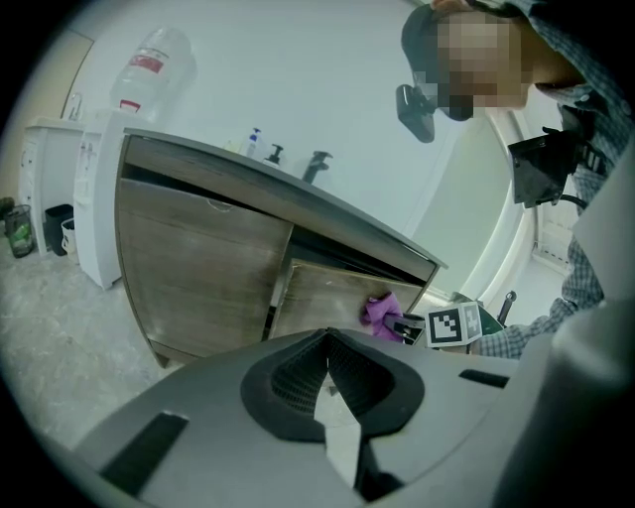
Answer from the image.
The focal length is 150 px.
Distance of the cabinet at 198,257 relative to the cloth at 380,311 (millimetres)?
387 millimetres
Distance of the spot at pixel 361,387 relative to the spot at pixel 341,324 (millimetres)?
268 millimetres
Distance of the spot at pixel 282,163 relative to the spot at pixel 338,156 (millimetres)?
258 millimetres
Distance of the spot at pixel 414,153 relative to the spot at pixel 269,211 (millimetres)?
880 millimetres
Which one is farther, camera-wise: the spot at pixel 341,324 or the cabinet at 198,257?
the spot at pixel 341,324
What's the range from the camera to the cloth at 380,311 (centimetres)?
31.5 centimetres
